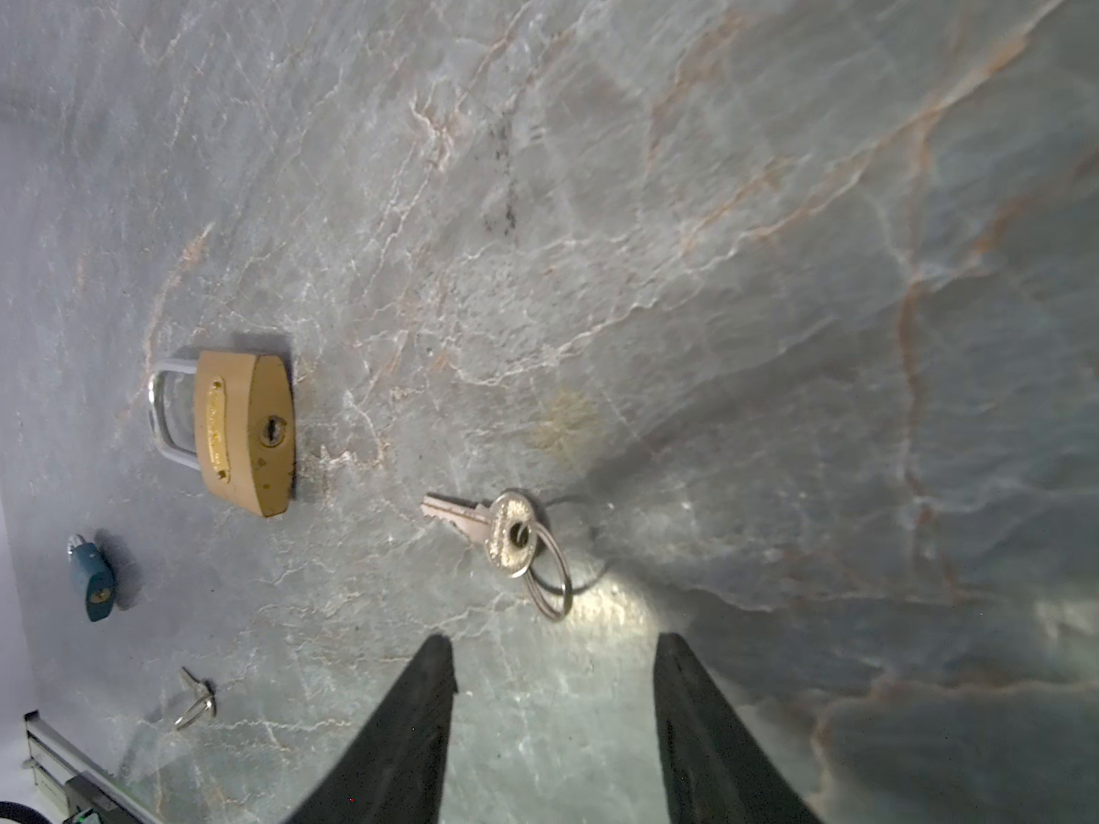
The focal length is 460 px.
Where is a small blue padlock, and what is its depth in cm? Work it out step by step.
Position in the image: (94, 576)
Edge pixels: (82, 536), (104, 617)
Size in the image = sqrt((104 - 82)^2 + (617 - 536)^2) = 84 px
Real size ≈ 5.5 cm
Depth = focal length * real size / size in the image = 460 * 5.5 / 84 = 30.1 cm
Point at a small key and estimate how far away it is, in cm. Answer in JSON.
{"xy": [492, 524], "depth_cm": 12.5}
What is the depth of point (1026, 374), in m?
0.069
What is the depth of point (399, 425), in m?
0.146
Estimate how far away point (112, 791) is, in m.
0.370
